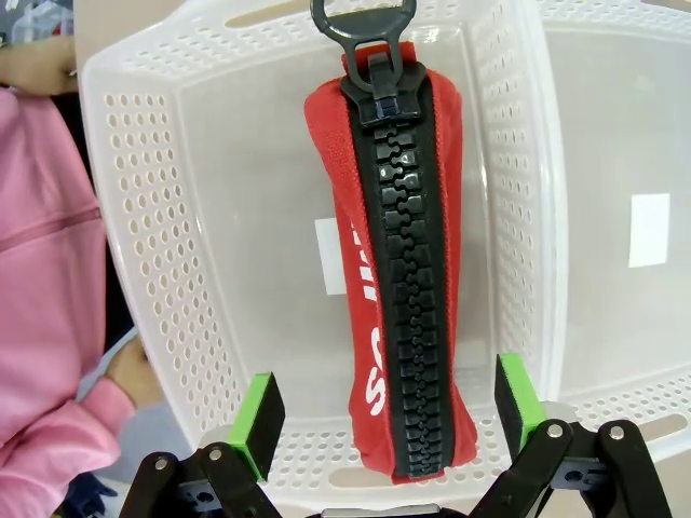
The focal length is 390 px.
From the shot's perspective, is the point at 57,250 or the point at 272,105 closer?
the point at 272,105

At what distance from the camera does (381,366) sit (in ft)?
0.516

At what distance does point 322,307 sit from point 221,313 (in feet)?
0.239

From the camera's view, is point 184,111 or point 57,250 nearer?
point 184,111

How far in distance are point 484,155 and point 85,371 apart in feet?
1.410

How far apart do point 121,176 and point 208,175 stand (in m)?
0.064

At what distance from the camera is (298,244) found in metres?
0.245

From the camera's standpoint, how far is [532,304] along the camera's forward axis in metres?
0.179

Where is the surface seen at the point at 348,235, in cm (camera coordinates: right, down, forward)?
(0.0, -1.2, 15.9)

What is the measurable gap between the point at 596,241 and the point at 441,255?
157mm

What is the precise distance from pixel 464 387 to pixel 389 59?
0.723ft

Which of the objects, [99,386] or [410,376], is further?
[99,386]

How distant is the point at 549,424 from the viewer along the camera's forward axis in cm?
9.1

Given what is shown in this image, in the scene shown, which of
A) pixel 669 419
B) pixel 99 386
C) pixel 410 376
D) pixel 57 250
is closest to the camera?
pixel 410 376

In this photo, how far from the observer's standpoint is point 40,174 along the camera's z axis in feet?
0.895

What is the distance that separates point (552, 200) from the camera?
0.147m

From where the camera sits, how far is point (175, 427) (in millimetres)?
1586

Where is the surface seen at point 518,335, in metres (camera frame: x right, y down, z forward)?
(0.098, 0.040, 0.206)

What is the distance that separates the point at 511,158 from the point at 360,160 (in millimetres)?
90

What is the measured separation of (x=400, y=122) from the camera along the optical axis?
0.126 m

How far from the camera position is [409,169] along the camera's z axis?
0.415 feet

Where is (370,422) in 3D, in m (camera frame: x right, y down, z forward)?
(0.012, 0.079, 0.185)

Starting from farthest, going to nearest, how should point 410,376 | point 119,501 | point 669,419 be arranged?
point 119,501 → point 669,419 → point 410,376
